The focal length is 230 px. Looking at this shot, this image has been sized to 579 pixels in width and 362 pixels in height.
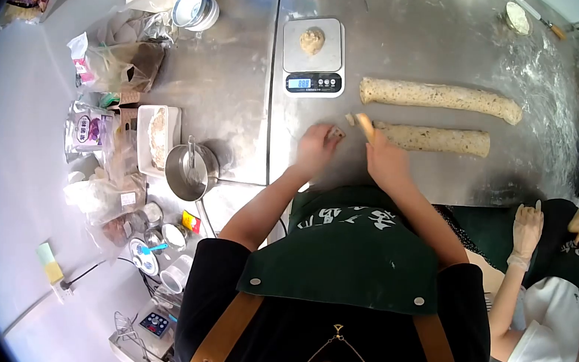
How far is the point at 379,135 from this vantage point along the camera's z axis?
0.392 meters

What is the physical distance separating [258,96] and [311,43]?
0.199m

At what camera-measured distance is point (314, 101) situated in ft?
1.737

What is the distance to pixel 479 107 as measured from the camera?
38.9cm

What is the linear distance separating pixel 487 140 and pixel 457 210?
383 mm

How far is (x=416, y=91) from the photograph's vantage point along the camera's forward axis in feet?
1.405

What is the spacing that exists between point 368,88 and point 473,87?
30.2 cm

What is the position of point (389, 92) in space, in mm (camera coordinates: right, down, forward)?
(218, -197, 443)

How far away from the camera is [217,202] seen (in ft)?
2.211

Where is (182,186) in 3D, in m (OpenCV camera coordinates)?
(-0.322, 0.019, 0.634)

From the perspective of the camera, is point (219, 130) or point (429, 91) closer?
point (429, 91)

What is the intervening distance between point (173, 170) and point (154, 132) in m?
0.146

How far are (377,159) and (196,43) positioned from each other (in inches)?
23.52

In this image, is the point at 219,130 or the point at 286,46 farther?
the point at 219,130

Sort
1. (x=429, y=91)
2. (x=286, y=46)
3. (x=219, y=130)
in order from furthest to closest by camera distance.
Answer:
(x=219, y=130), (x=286, y=46), (x=429, y=91)

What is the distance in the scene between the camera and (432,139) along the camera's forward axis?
0.442 meters

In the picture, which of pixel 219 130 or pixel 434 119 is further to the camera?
pixel 219 130

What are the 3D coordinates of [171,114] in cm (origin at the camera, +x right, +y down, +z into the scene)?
(-34.5, -18.6, 57.8)

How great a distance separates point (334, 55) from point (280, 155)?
0.941 ft

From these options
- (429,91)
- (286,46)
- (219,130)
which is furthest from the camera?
(219,130)

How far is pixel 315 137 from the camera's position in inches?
18.90

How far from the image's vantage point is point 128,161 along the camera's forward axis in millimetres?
698

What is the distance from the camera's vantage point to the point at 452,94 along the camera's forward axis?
15.77 inches
